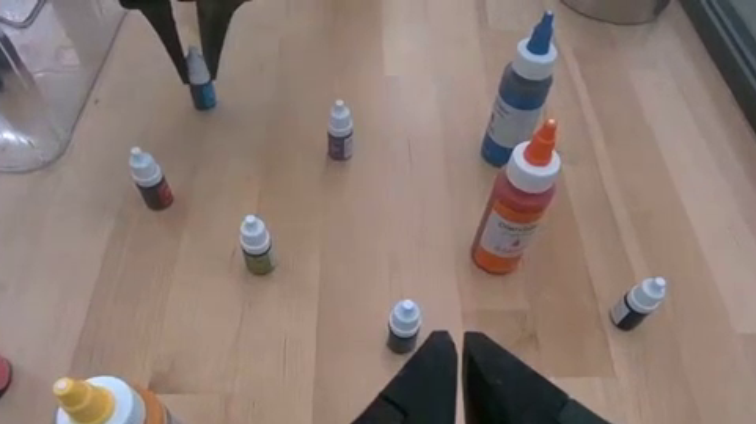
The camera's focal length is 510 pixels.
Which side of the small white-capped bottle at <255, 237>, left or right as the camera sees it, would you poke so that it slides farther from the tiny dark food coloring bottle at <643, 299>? Right
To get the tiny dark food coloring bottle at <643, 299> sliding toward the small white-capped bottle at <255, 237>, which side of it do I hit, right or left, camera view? Right
